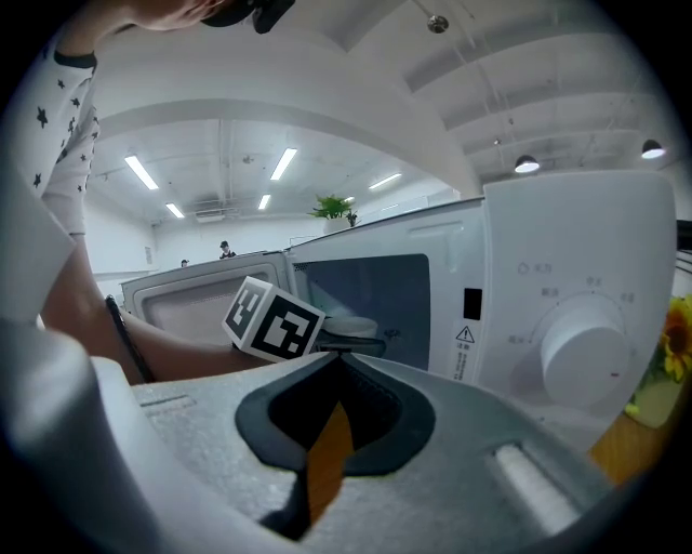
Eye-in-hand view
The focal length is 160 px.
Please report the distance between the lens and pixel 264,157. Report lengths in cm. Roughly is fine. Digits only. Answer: 286
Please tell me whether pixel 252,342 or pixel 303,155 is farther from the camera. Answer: pixel 303,155
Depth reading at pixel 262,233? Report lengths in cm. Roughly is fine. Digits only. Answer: 474
